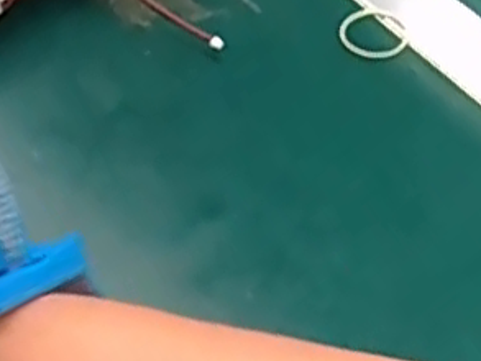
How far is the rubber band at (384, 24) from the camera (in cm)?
44.5
